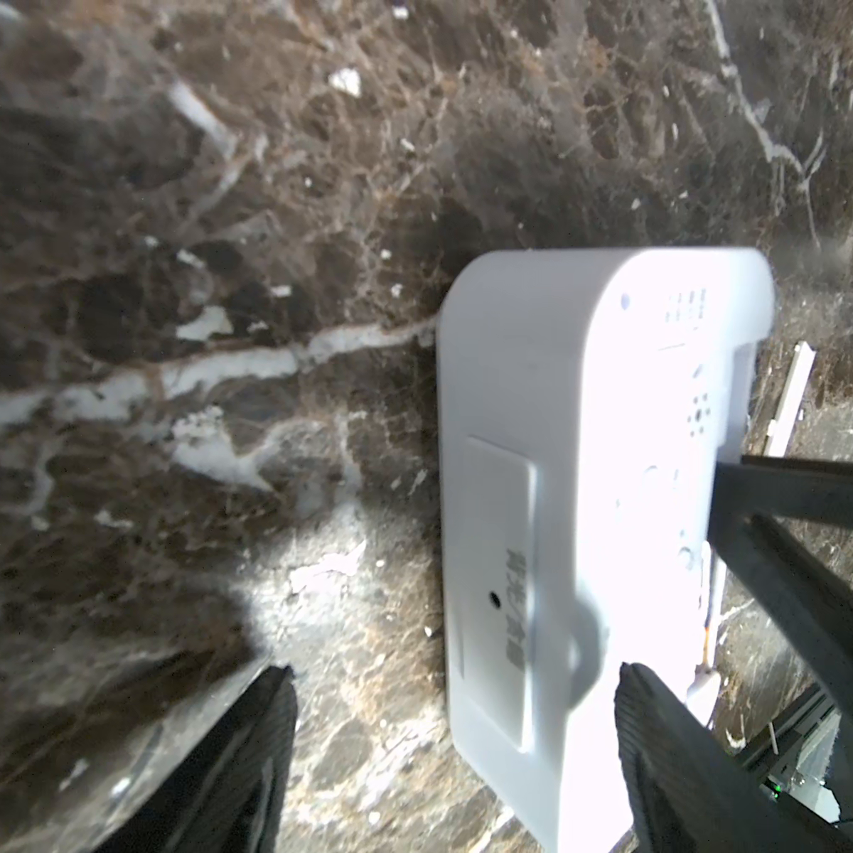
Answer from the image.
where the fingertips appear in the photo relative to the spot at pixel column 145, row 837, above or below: above
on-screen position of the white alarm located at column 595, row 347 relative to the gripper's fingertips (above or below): above
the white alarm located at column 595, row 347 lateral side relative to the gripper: right
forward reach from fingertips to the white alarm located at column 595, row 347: 10 millimeters
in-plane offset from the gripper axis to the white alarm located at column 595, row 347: right: 23 millimeters and up: 63 millimeters
